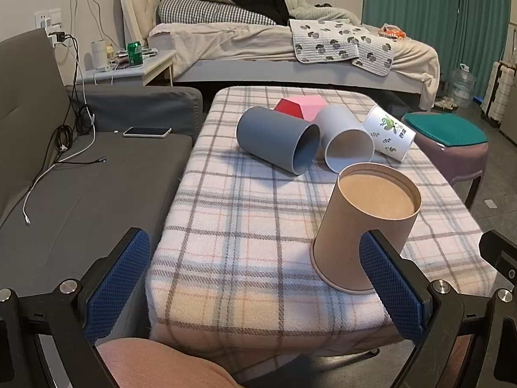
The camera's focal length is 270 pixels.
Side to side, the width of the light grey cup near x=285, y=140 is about 0.066 meters.
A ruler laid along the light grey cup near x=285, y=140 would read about 0.117 meters.
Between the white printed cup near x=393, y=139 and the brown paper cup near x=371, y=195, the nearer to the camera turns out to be the brown paper cup.
